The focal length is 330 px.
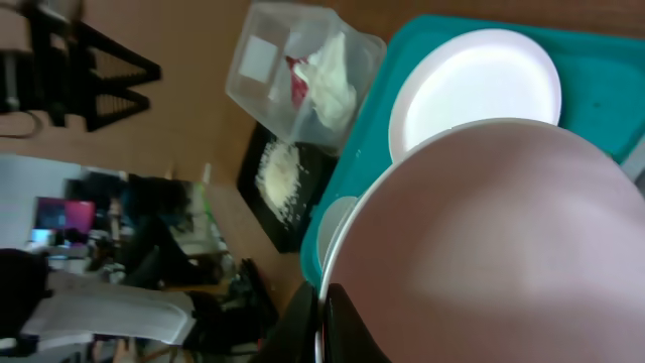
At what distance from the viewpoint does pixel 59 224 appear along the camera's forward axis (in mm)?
2762

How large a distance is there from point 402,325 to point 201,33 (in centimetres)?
91.2

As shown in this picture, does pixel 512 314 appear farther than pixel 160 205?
No

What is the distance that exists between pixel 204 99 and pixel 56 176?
2964mm

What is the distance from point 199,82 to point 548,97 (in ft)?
2.766

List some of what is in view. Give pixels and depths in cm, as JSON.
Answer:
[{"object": "bowl", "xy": [484, 252], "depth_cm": 14.4}]

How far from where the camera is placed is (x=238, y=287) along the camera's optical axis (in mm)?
669

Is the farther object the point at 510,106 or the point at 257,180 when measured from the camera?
the point at 257,180

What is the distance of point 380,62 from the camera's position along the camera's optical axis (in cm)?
47.1

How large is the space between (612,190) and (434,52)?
296 millimetres

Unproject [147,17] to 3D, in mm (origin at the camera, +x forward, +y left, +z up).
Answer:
(778, 413, 390)

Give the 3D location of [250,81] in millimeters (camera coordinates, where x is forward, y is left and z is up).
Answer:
(704, 150, 213)

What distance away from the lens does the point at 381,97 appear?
464 mm

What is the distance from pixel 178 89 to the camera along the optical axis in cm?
88.6

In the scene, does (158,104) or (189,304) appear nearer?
(189,304)

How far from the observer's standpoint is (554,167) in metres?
0.128

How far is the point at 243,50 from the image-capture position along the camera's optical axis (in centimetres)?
67.3

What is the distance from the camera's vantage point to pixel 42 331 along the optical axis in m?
0.388
